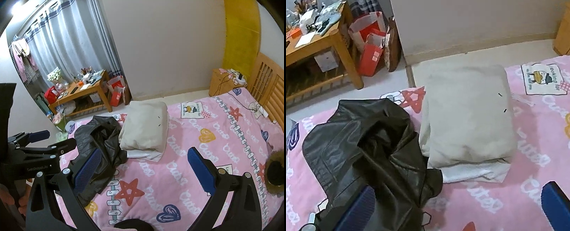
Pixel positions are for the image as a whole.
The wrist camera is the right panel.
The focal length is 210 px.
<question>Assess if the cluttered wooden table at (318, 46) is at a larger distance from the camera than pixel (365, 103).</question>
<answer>Yes</answer>
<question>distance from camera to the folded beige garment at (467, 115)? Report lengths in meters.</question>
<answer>~0.57 meters</answer>
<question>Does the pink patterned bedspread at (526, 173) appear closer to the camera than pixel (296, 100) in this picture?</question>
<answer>Yes</answer>
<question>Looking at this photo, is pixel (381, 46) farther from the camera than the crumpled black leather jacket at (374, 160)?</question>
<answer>Yes</answer>
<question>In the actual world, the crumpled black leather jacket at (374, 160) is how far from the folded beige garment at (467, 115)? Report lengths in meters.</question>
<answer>~0.27 meters</answer>
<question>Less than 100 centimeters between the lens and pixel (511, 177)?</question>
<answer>Yes</answer>
